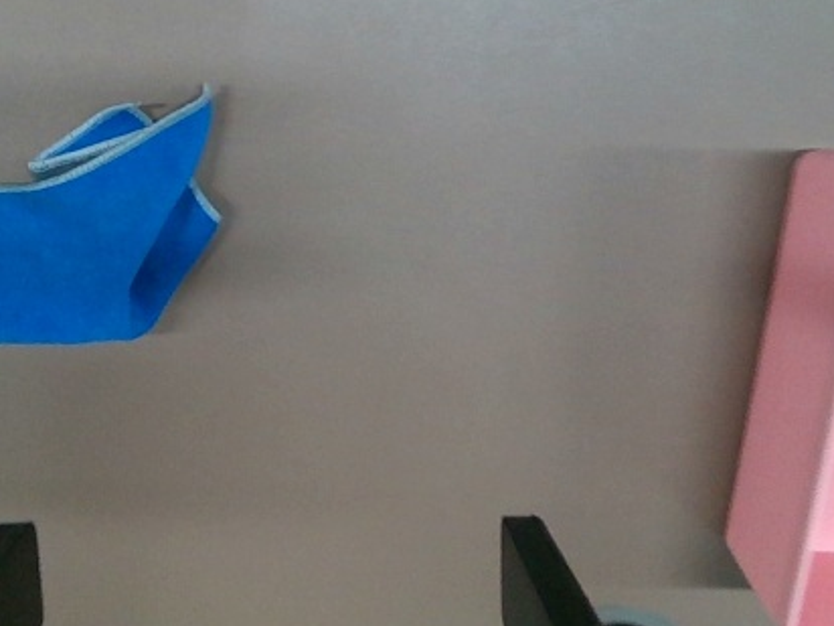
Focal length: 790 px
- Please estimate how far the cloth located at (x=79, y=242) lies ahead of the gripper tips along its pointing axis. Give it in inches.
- 13.4 in
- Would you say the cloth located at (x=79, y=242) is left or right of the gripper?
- left
